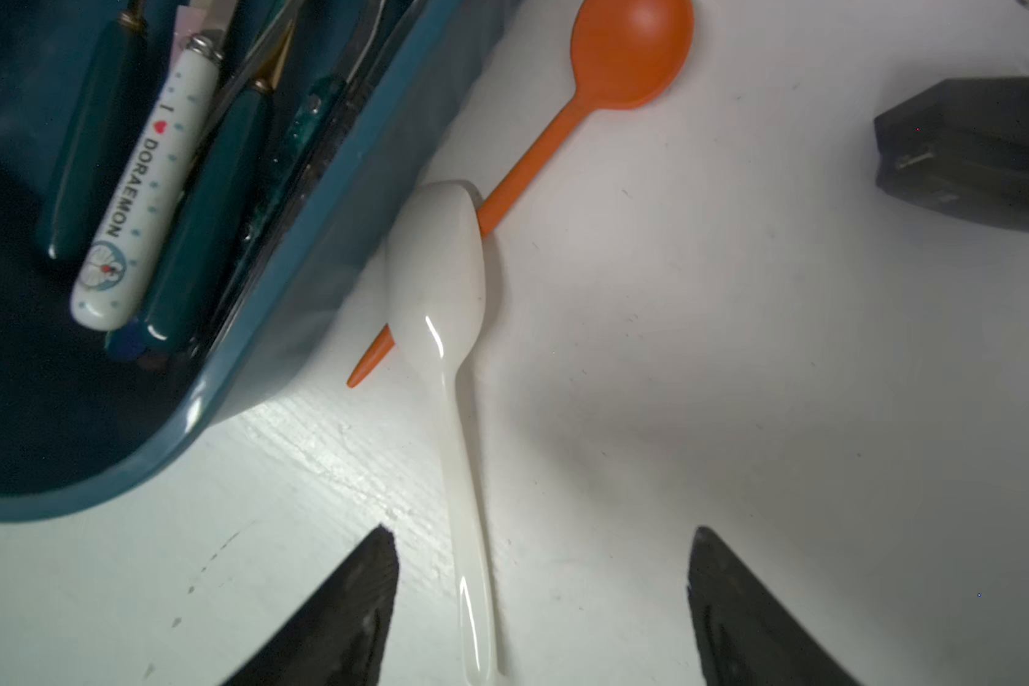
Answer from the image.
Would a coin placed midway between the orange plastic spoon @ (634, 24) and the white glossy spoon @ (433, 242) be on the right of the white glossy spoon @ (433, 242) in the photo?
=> Yes.
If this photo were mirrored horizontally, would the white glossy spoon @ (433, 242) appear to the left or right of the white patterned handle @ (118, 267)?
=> Left.
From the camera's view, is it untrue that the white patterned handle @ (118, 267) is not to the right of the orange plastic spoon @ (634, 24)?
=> No.
